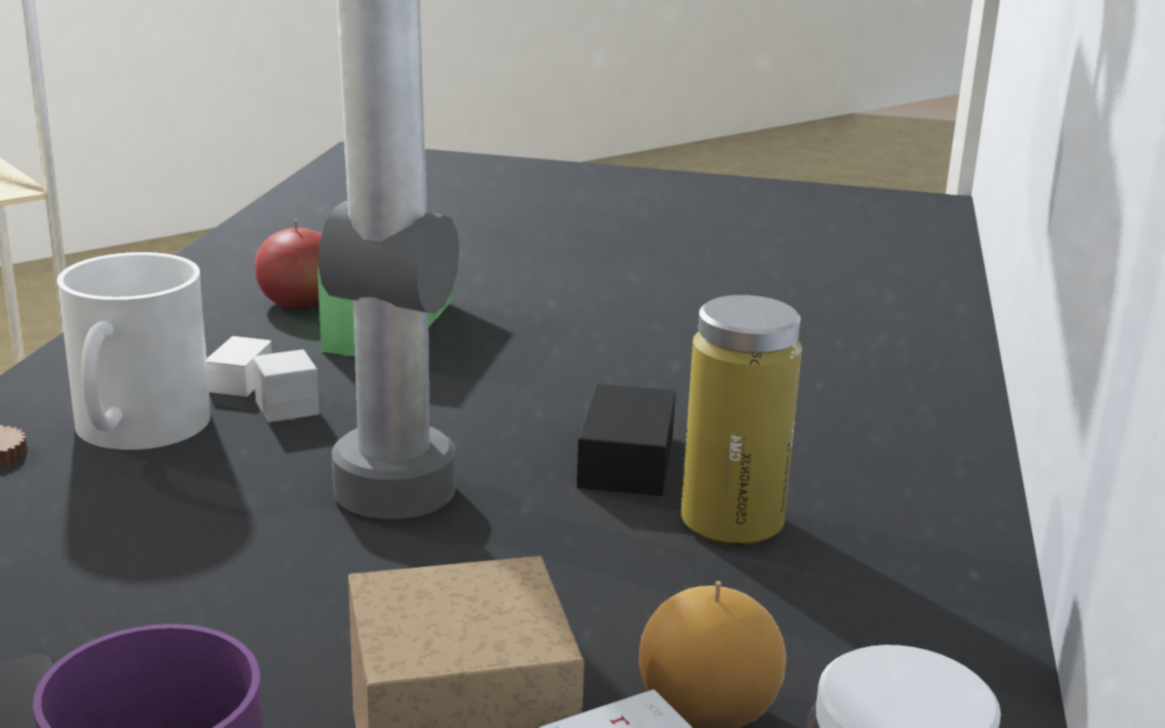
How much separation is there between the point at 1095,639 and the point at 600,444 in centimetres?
34.0

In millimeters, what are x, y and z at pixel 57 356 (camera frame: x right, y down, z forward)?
(-400, -6, 1087)

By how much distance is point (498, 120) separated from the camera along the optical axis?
13.432 ft

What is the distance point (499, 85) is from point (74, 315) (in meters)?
3.227

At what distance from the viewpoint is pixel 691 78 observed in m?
4.514

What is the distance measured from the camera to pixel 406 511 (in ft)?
2.850

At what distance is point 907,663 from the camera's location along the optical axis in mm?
568

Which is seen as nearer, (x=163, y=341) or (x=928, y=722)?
(x=928, y=722)

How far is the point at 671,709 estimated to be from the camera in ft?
1.946

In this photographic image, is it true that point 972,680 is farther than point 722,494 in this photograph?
No

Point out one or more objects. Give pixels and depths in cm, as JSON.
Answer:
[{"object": "block", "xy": [235, 366], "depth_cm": 102.4}, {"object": "mug", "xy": [135, 349], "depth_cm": 92.3}]

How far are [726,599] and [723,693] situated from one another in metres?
0.046

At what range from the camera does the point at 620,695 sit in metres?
0.721

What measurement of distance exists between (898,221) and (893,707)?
998 mm

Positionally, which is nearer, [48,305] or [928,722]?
[928,722]

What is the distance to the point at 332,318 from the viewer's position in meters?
1.096

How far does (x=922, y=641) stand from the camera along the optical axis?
77.4 cm

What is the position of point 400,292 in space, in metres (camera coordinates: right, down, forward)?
(-0.105, -0.041, 0.817)
